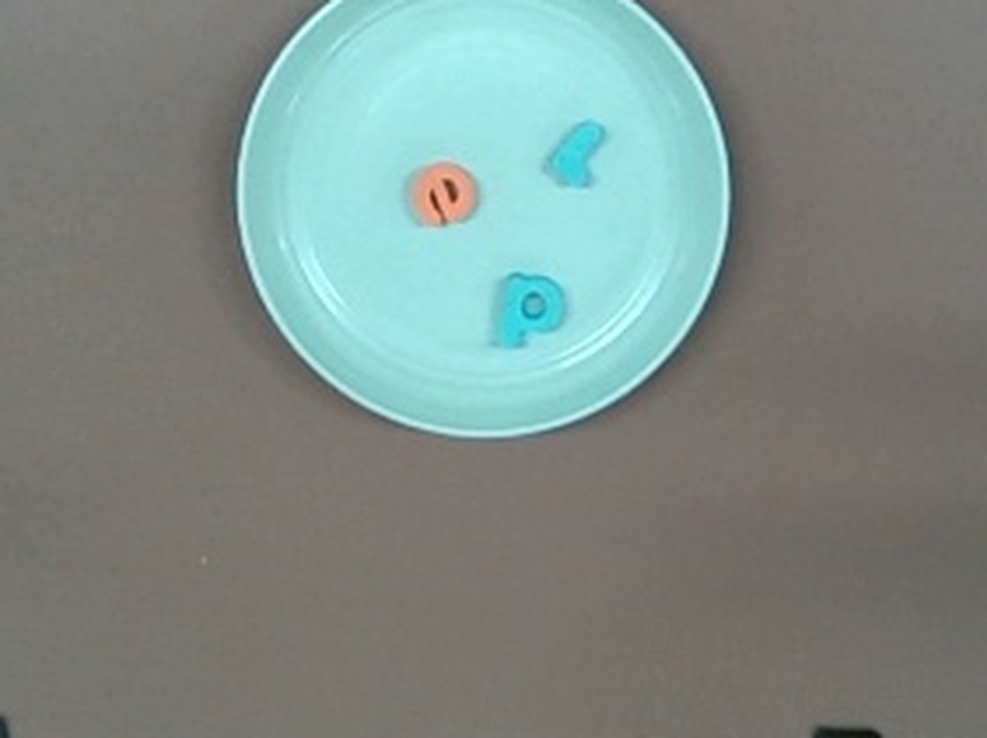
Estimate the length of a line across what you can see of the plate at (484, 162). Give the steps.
Actual span ≈ 19.8 cm
Edges: (239, 194), (729, 194)
Apparent span = 729 - 239 = 490 px
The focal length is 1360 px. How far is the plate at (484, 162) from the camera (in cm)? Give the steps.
Distance from the camera = focal length × actual span / apparent span = 1360 × 19.8 / 490 = 55.0 cm
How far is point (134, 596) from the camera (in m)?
0.612
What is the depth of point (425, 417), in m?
0.567
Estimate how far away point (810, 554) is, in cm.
59.5
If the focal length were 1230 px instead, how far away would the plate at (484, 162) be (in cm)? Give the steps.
Distance from the camera = focal length × actual span / apparent span = 1230 × 19.8 / 490 = 49.7 cm
